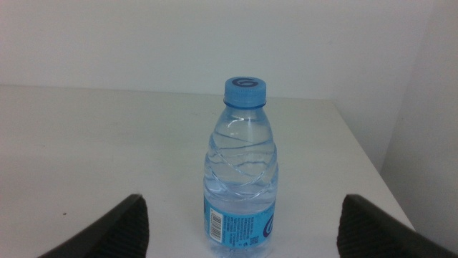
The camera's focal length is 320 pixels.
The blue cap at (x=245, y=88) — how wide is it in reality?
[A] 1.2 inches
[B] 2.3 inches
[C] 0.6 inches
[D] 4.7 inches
A
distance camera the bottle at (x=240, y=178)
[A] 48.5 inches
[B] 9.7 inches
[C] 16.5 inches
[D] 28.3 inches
B
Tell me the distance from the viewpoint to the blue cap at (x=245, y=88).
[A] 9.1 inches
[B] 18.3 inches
A
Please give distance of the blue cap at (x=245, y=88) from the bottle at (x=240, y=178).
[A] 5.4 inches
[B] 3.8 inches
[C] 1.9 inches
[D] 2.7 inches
D
